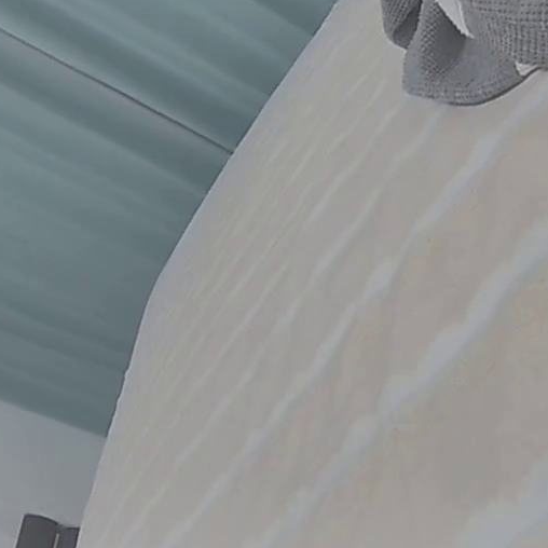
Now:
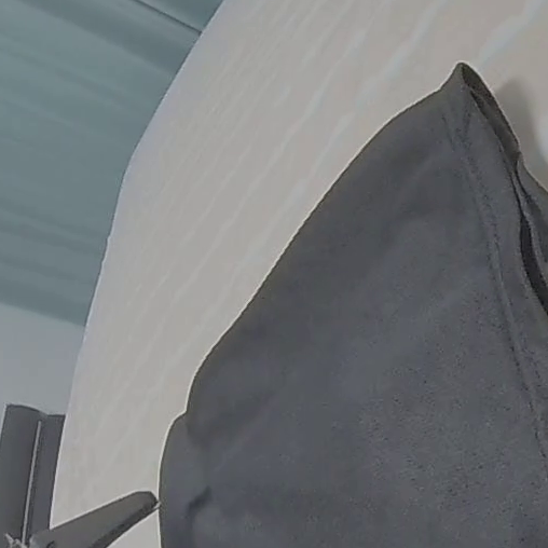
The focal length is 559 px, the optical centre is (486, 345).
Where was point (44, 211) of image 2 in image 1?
[68, 323]
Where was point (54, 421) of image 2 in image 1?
[70, 536]
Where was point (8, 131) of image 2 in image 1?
[32, 240]
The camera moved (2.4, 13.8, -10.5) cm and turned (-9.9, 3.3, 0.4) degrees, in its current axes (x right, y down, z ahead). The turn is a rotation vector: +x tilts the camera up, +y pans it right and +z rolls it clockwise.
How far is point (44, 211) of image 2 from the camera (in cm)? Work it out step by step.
Match in image 1: (68, 323)
Lens distortion: too large to triangulate
Depth ≈ 179.0 cm
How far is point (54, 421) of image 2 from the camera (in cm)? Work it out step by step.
Match in image 1: (70, 536)
Lens distortion: too large to triangulate
Depth ≈ 208.7 cm
